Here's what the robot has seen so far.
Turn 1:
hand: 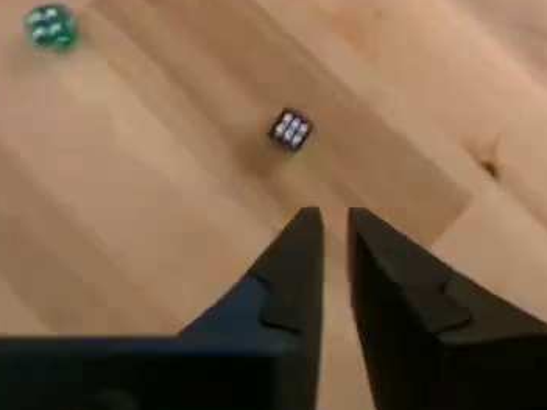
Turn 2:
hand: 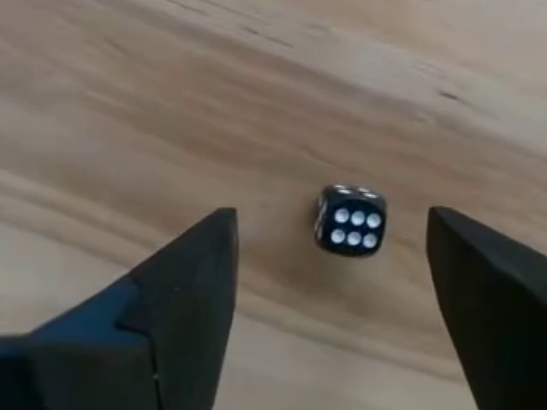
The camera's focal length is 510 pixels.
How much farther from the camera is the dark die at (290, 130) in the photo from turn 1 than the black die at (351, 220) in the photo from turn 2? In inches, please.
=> 3.2 inches
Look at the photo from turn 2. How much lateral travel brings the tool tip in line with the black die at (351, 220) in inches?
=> 0.1 inches to the right
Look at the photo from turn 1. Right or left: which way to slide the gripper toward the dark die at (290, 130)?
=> Left
